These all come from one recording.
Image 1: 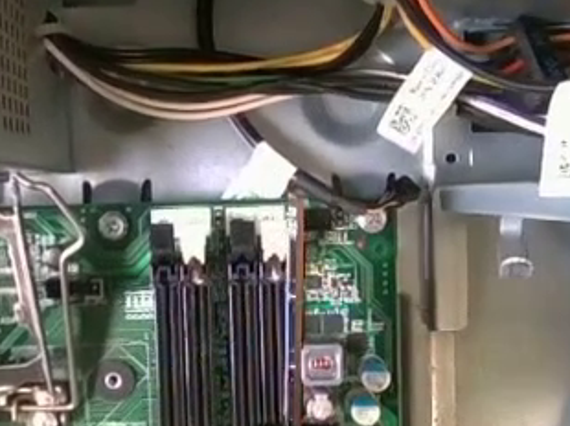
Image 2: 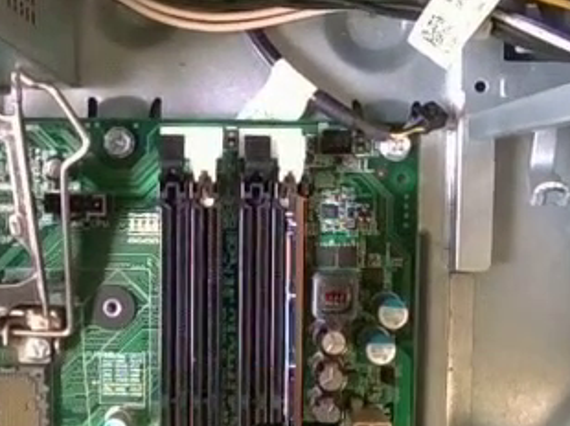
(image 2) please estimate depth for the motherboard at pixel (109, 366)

0.190 m

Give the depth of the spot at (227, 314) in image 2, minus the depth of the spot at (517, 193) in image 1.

0.037 m

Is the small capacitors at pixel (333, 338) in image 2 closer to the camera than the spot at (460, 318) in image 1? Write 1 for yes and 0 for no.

1

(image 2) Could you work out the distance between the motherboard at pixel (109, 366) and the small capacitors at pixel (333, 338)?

0.060 m

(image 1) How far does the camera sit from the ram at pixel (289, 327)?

0.199 m

